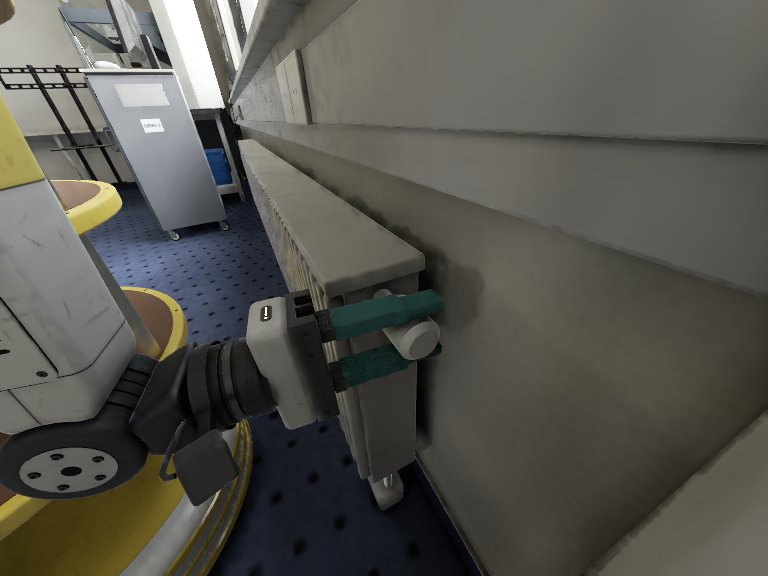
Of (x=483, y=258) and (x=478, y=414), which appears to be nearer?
(x=483, y=258)

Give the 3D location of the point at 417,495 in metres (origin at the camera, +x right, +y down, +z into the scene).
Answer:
(0.077, 0.477, 0.642)

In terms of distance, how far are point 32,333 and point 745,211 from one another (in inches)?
11.01

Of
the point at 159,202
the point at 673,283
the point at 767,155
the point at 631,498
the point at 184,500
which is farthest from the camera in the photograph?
the point at 159,202

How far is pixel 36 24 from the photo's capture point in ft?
9.637

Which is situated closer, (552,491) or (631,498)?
(631,498)

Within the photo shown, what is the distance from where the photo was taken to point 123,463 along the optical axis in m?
0.185

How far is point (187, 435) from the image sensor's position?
19.6 centimetres

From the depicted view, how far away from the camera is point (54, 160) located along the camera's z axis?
3.434 metres

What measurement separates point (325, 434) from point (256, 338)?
2.299ft

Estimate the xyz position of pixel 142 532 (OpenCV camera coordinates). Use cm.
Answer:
(-38.6, 39.1, 44.6)

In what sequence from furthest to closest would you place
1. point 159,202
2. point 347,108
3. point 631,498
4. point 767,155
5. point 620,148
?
point 159,202, point 347,108, point 631,498, point 620,148, point 767,155

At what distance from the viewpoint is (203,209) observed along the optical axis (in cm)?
206.9

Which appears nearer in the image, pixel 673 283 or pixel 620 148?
pixel 620 148

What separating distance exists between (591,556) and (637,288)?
26.6cm

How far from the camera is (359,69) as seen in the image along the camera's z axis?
0.236 metres

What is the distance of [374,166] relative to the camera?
0.268 metres

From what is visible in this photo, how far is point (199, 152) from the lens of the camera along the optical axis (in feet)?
6.271

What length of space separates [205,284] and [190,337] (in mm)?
462

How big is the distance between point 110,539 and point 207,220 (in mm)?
2105

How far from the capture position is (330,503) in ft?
2.090

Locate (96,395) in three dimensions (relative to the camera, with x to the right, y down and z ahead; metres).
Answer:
(-0.170, 0.064, 0.166)

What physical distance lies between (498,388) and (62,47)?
5.358 m
